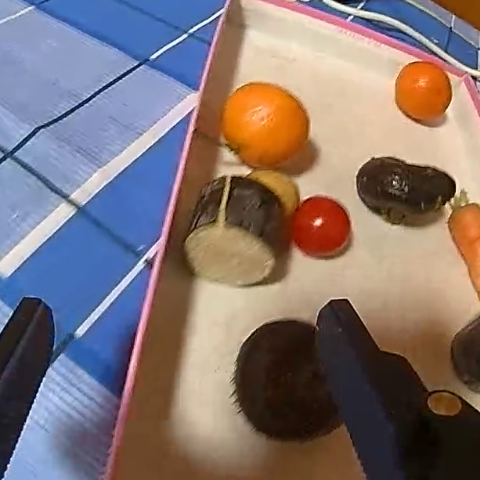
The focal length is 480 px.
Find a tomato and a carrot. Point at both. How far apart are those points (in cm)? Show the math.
Tomato: at (319, 223), depth ≈ 19.4 cm
Carrot: at (467, 223), depth ≈ 22.0 cm
Offset in the image plane ≈ 9.3 cm
Depth offset = 22.0 − 19.4 = 2.6 cm
Straight-line distance = √(offset in the image plane² + depth offset²) = √(9.3² + 2.6²) = 9.7 cm
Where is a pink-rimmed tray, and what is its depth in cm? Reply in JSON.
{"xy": [189, 460], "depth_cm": 14.0}
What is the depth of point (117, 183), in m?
0.212
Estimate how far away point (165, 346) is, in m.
0.165
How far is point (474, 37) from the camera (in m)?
0.444
